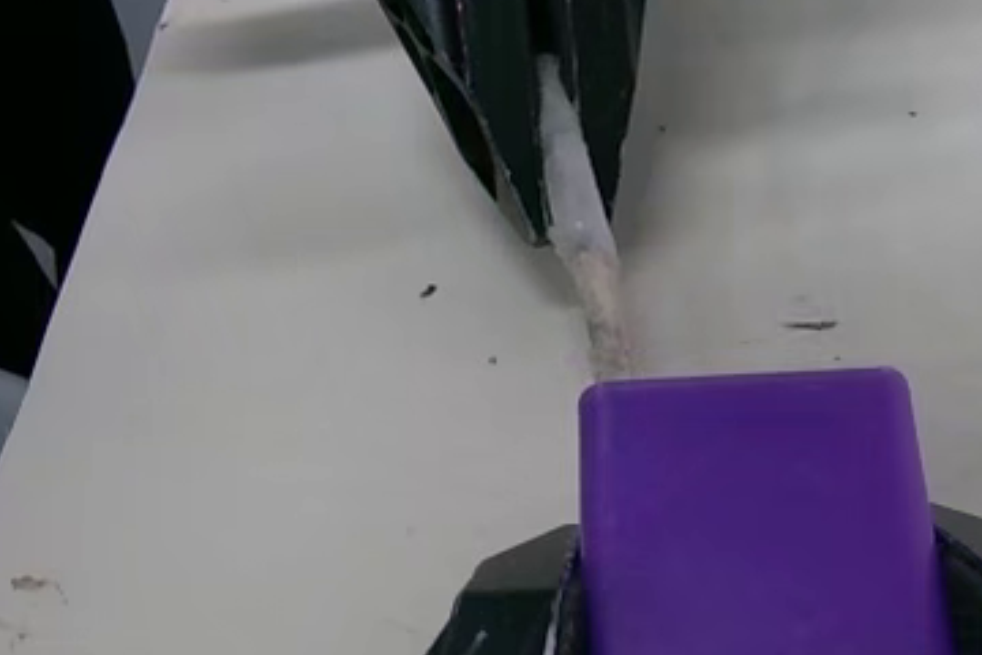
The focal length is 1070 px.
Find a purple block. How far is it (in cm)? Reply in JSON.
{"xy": [759, 547], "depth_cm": 8.1}
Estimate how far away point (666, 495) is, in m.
0.08
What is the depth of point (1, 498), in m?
0.12
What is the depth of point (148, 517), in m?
0.12
